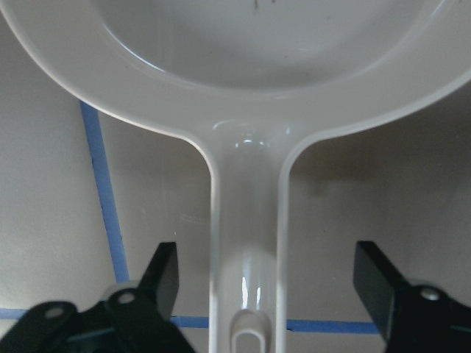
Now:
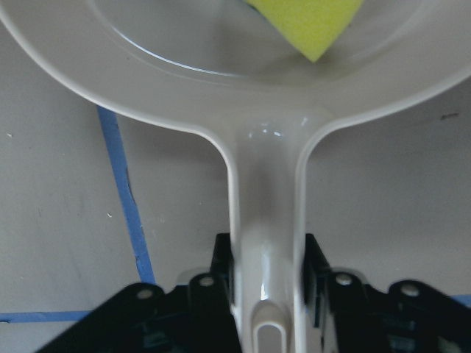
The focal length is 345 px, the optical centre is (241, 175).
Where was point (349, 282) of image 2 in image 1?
on the gripper
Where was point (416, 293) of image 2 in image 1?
on the gripper
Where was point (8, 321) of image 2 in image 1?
[293, 331]
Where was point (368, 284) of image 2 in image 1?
on the gripper
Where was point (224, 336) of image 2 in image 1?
on the gripper
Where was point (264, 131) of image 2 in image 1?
moved
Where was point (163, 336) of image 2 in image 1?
on the gripper
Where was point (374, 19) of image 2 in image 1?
out of view
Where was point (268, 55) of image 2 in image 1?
out of view
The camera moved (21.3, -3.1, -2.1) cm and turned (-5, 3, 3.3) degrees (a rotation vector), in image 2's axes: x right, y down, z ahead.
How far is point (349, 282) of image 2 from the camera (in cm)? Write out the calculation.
Same point in image 1: it moves with the camera, so can't triangulate
Estimated depth ~ 10.6 cm
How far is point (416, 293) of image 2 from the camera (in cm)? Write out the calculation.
Same point in image 1: it moves with the camera, so can't triangulate
Estimated depth ~ 10.2 cm
